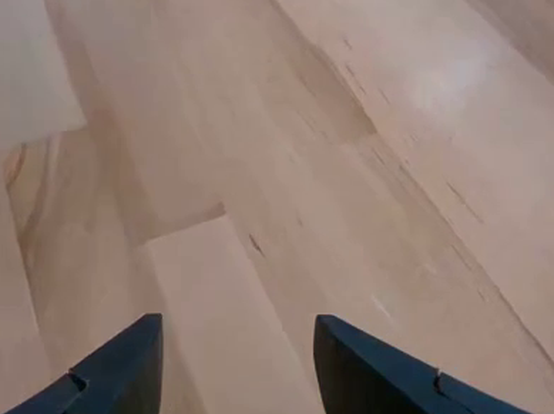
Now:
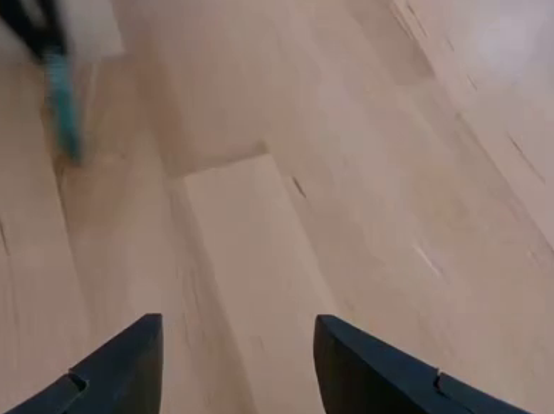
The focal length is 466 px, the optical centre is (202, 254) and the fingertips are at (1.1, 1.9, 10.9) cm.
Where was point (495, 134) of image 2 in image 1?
[436, 183]
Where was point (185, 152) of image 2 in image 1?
[147, 219]
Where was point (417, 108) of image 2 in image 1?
[363, 163]
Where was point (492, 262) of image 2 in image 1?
[442, 306]
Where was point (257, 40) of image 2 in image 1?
[210, 107]
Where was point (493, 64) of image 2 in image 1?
[430, 119]
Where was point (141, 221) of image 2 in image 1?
[107, 289]
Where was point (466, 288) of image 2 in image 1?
[420, 333]
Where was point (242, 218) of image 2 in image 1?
[204, 279]
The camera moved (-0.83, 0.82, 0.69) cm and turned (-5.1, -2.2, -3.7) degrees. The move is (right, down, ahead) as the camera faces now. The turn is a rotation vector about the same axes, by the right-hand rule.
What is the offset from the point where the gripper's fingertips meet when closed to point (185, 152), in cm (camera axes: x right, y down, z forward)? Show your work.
Same point in image 1: (147, 219)
Lens distortion: small
Without the rotation = (147, 219) rotated by (5.1, 2.2, 3.7) degrees = (168, 174)
Disparity in y = 174 - 152 = 22 px
Pixels from centre = 174 - 254 = -80 px
Depth = (focal length * move down - pixels from centre * move ahead) / disparity = (466 * 0.82 - (-80) * 0.69) / 22 = (382.12 - (-55.2)) / 22 = 437.32 / 22 = 19.9 cm
Right of the camera = (x - centre x) * depth / focal length = (185 - 202) * 19.9 / 466 = -0.7 cm
Down from the camera = (y - centre y) * depth / focal length = (152 - 254) * 19.9 / 466 = -4.4 cm
From the fingertips = (right, down, depth) - fingertips = (-0.7, -4.4, 19.9) - (1.1, 1.9, 10.9) = (-1.8, -6.3, 9.0) cm
Would closing now pinch that exact spot? no
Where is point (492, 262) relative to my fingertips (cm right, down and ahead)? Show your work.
Same point in image 1: (442, 306)
Lens distortion: small
Without the rotation = (442, 306) rotated by (5.1, 2.2, 3.7) degrees = (461, 281)
Disparity in x = 461 - 492 = -31 px
Pixels from centre = 461 - 202 = 259 px
Depth = (focal length * move right - pixels from centre * move ahead) / disparity = (466 * (-0.83) - 259 * 0.69) / (-31) = (-386.78 - 178.71) / (-31) = -565.49 / (-31) = 18.2 cm
Right of the camera = (x - centre x) * depth / focal length = (492 - 202) * 18.2 / 466 = 11.3 cm
Down from the camera = (y - centre y) * depth / focal length = (262 - 254) * 18.2 / 466 = 0.3 cm
From the fingertips = (right, down, depth) - fingertips = (11.3, 0.3, 18.2) - (1.1, 1.9, 10.9) = (10.2, -1.6, 7.3) cm
Would closing now pinch that exact spot? no
